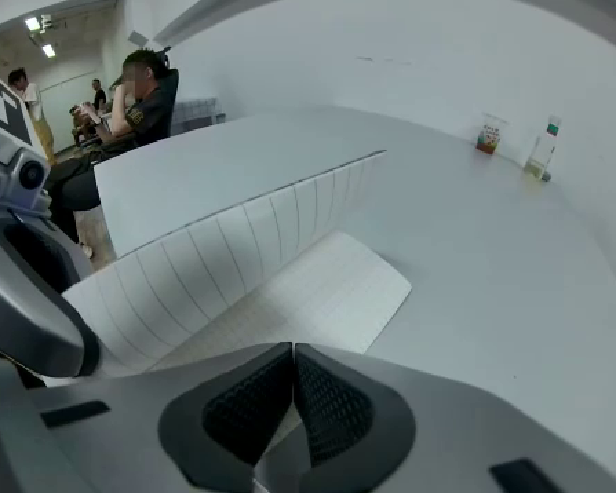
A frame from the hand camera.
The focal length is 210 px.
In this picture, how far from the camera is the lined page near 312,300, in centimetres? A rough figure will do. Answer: 13
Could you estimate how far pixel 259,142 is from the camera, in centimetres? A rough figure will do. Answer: 38
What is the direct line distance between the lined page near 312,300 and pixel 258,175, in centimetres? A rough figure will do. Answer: 20
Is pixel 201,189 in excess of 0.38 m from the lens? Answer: Nope.
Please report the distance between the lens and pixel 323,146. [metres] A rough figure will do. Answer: 0.37
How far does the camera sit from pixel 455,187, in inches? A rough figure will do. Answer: 11
